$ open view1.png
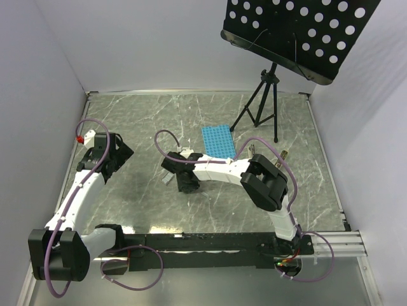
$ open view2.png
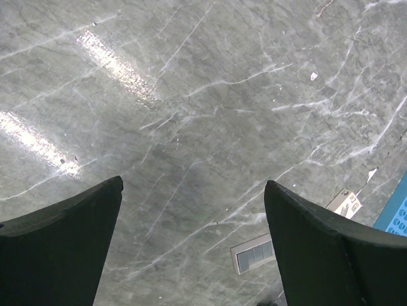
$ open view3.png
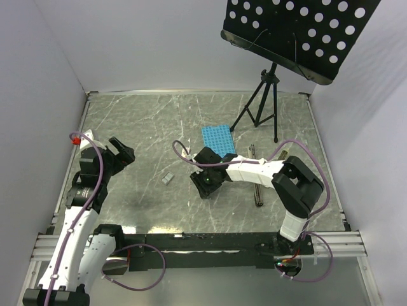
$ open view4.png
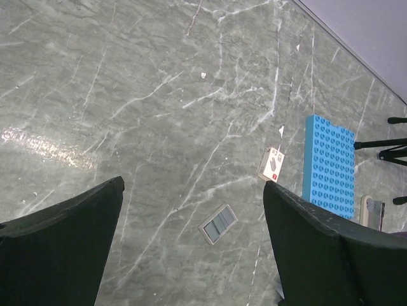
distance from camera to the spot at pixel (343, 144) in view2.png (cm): 33.1
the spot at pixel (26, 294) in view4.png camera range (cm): 7.1
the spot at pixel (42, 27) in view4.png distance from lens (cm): 29.1
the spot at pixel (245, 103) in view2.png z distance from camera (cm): 27.4
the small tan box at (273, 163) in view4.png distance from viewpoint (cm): 41.2
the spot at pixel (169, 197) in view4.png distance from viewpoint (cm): 33.6
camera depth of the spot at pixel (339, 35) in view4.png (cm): 59.4
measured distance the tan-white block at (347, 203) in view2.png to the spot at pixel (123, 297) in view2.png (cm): 30.2
